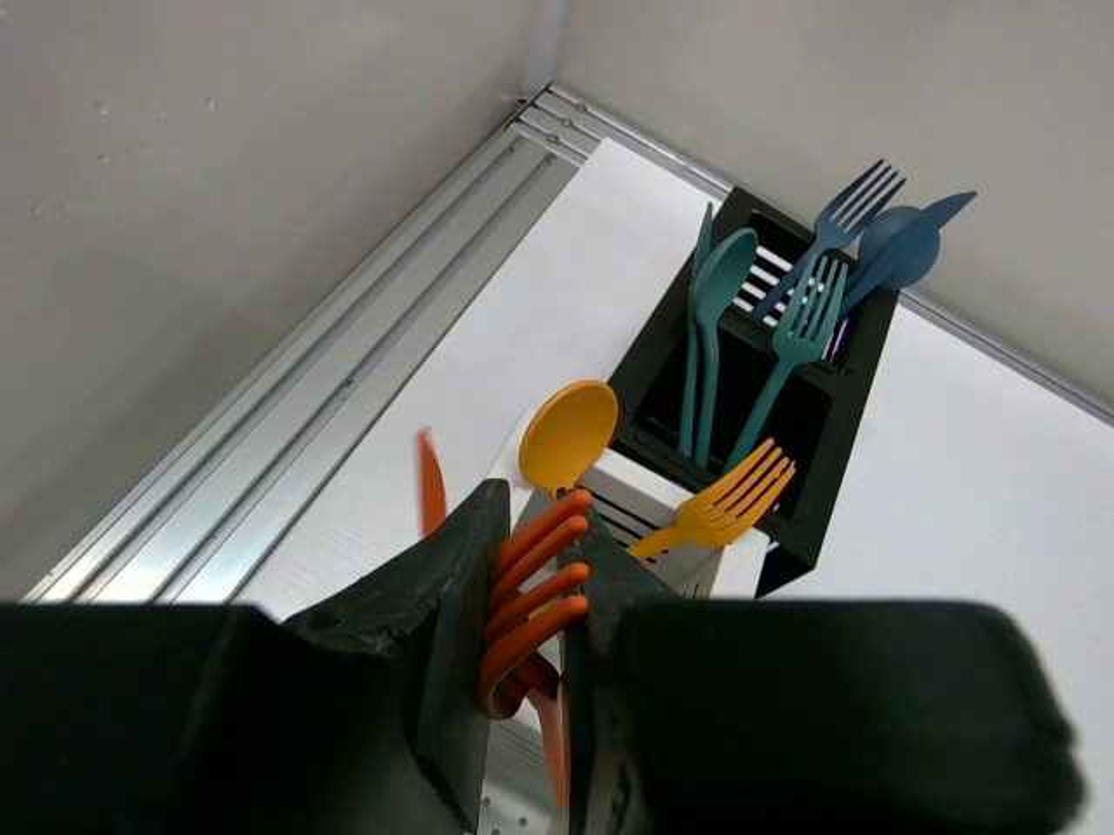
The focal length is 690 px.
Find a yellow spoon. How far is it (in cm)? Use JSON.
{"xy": [570, 430], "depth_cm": 23.3}
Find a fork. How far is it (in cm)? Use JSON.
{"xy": [841, 221], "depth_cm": 35.4}
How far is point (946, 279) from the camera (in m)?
0.599
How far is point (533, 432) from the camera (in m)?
0.222
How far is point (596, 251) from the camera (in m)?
0.503
